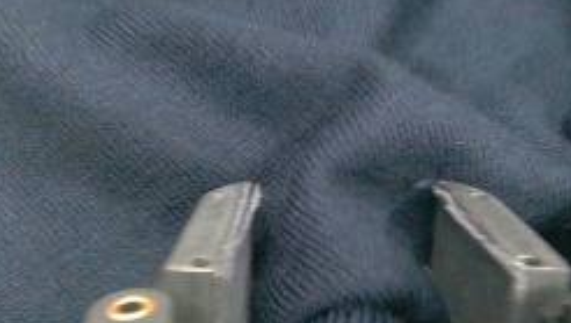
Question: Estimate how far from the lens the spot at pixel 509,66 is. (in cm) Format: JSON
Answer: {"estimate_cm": 16.6}

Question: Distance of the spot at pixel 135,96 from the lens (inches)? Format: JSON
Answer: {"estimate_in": 4.8}

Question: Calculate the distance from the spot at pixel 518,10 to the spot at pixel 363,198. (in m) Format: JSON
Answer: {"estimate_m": 0.117}

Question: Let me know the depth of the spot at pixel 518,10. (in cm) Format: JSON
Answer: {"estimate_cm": 18.2}

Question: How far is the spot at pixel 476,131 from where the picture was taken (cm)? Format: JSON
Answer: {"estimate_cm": 12.2}

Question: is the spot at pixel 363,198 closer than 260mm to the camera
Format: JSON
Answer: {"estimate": true}

